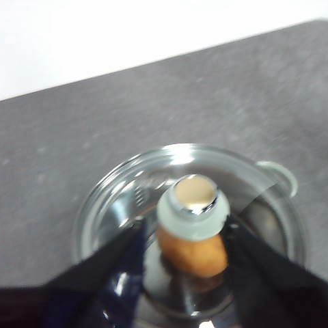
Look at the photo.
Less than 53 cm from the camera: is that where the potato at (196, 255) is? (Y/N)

Y

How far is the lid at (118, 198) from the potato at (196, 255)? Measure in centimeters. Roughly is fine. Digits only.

12

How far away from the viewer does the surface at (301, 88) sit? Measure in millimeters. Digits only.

723

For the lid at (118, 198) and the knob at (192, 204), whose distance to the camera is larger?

lid

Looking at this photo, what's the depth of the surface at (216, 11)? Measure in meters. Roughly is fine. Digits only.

0.76

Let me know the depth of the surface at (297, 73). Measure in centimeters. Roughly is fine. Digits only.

77

